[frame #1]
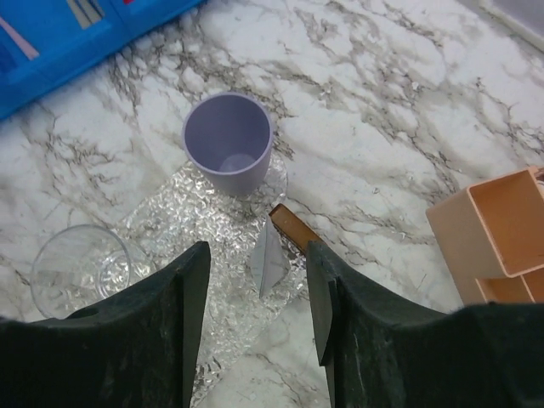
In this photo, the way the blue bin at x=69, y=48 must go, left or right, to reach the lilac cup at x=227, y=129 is right.
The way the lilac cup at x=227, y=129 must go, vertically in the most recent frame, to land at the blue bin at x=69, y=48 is up.
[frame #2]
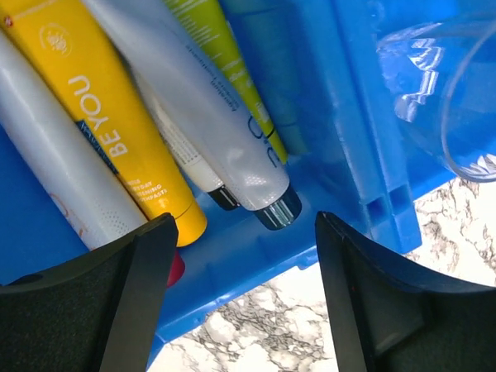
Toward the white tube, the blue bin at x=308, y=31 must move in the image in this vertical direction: down.
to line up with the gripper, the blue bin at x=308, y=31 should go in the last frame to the left.
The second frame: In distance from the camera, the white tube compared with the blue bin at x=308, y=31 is farther.
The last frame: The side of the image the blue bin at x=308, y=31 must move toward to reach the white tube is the left.
